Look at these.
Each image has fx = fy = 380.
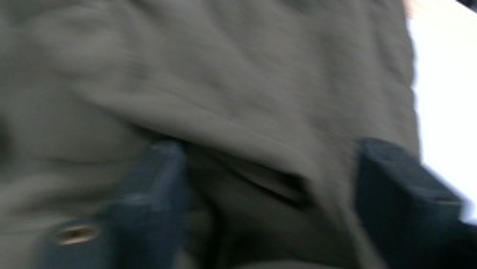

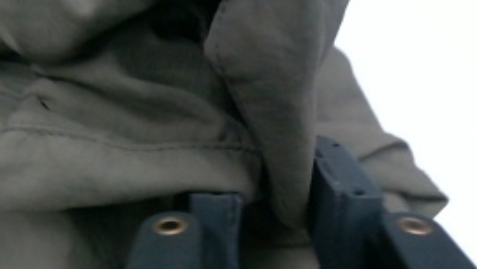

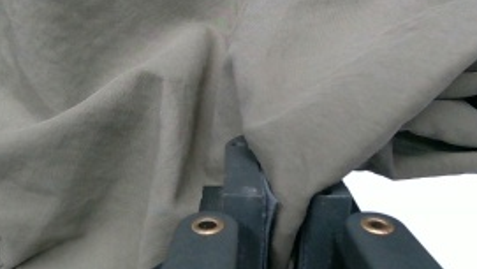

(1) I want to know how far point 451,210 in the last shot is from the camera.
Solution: 225mm
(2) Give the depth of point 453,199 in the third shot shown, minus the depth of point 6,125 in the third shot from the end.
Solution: 86mm
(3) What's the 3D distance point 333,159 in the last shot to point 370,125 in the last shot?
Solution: 10mm
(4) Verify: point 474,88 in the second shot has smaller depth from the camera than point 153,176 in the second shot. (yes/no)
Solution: No
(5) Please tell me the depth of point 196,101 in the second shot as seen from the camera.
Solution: 91mm
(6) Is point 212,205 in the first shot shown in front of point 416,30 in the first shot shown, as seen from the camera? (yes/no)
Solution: Yes
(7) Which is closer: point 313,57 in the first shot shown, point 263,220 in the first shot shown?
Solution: Point 263,220 in the first shot shown
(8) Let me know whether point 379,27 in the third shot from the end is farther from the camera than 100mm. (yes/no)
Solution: Yes
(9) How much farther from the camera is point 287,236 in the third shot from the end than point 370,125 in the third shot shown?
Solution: 75mm
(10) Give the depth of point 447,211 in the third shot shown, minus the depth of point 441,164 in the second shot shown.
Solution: 56mm
